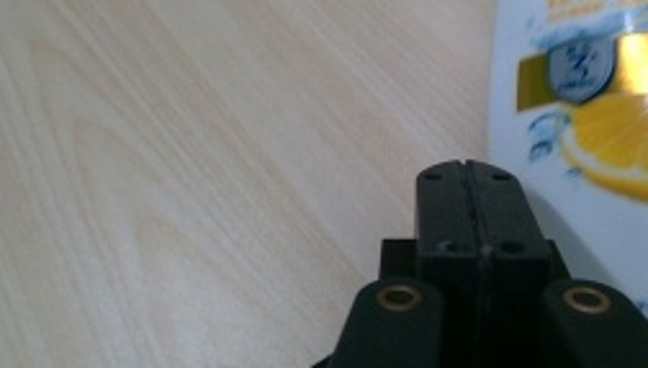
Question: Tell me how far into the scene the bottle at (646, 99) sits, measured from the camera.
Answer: Around 96 millimeters.

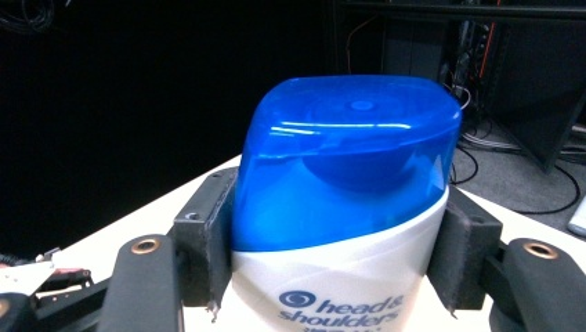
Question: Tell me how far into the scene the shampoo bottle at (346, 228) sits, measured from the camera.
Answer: Around 67 millimeters.

